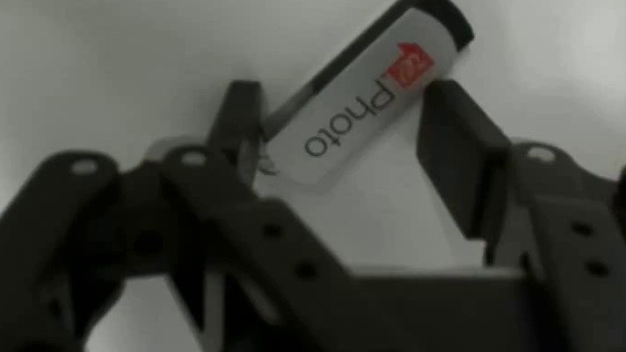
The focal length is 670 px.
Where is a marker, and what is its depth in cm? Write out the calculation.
Location: (360, 97)
Edges: (328, 63), (385, 128)
Size in pixels = √((385 − 328)² + (128 − 63)²) = 86 px
True size ≈ 2.2 cm
Distance from the camera = focal length × true size / size in pixels = 670 × 2.2 / 86 = 17.1 cm
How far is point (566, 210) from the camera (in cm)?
10.0
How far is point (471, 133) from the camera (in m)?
0.137
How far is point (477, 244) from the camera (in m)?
0.189
